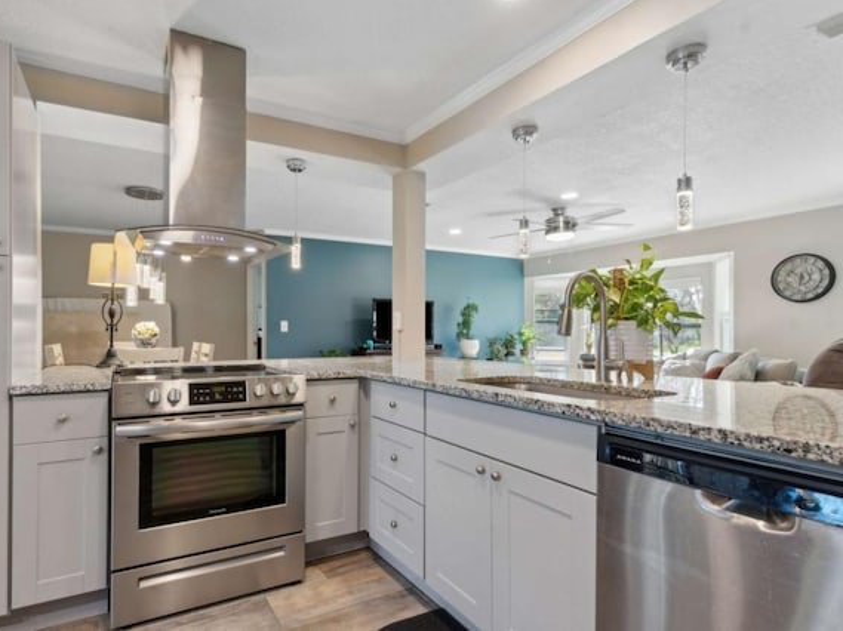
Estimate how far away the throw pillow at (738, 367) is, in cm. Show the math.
Edges: (718, 377), (755, 377)
Physical size ≈ 32.2 cm
Size in pixels = 755 − 718 = 37 px
Focal length ≈ 470 px
Depth = focal length × physical size / size in pixels = 470 × 32.2 / 37 = 409.0 cm
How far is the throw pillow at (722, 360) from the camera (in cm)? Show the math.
Edges: (705, 362), (739, 355)
Physical size ≈ 34.8 cm
Size in pixels = √((739 − 705)² + (362 − 355)²) = 35 px
Depth = focal length × physical size / size in pixels = 470 × 34.8 / 35 = 467.3 cm
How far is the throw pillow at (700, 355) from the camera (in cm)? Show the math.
Edges: (686, 352), (718, 351)
Physical size ≈ 36.1 cm
Size in pixels = √((718 − 686)² + (352 − 351)²) = 32 px
Depth = focal length × physical size / size in pixels = 470 × 36.1 / 32 = 530.2 cm
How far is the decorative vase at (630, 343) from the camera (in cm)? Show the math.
Edges: (608, 341), (653, 341)
Physical size ≈ 17.2 cm
Size in pixels = 653 − 608 = 45 px
Depth = focal length × physical size / size in pixels = 470 × 17.2 / 45 = 179.6 cm
